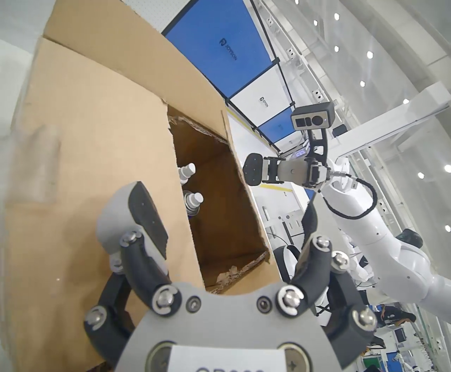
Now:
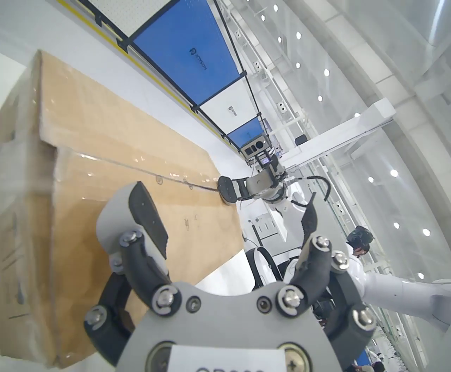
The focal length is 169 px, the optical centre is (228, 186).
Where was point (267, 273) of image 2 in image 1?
hidden
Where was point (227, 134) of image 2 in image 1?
[257, 126]
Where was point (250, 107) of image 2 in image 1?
[283, 97]
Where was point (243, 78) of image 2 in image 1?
[276, 66]
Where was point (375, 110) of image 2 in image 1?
[427, 95]
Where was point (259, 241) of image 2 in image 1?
[290, 238]
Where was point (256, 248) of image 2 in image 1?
[286, 246]
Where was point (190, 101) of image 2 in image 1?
[221, 94]
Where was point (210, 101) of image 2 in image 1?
[240, 92]
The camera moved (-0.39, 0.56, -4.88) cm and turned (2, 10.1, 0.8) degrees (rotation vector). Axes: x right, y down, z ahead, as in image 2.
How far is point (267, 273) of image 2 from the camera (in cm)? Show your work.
Match in image 1: hidden, so can't triangulate
Estimated depth ≈ 181.3 cm
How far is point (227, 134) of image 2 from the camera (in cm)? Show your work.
Match in image 1: (257, 126)
Lens distortion: small
Corrected for the turn = (257, 126) rotated by (-2, -10.1, -0.8) degrees = (226, 133)
Shift in x = 226 − 227 = -1 px, too small to triangulate
Estimated depth ≈ 436.5 cm
